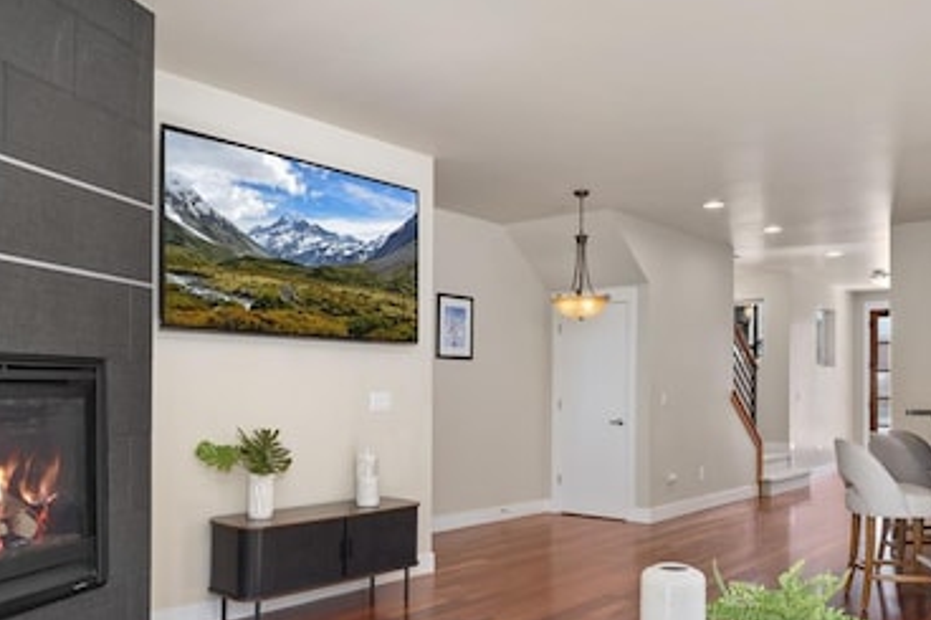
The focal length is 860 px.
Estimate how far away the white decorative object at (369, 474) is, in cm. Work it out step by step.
Endpoints: (367, 448), (367, 508)
Physical size ≈ 32.8 cm
Apparent size = 508 − 448 = 60 px
Distance = focal length × physical size ÷ apparent size = 860 × 32.8 ÷ 60 = 470.1 cm
